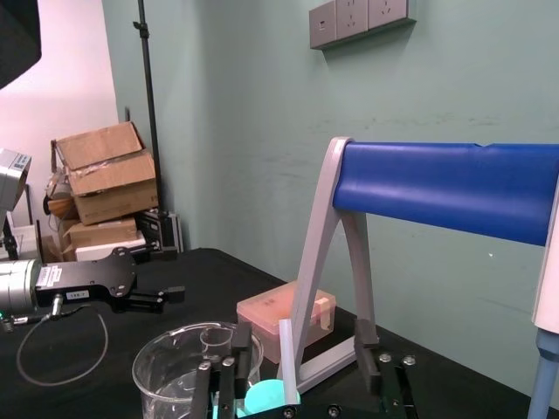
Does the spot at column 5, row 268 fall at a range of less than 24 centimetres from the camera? no
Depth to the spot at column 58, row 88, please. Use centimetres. 216.3 centimetres, roughly.
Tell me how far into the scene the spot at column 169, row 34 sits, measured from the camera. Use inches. 60.0 inches.
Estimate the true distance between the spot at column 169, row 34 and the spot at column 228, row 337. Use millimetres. It comes to 1598 millimetres.
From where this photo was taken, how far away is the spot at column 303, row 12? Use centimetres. Approximately 87.8 centimetres.
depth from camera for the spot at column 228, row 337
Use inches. That's 11.8 inches.
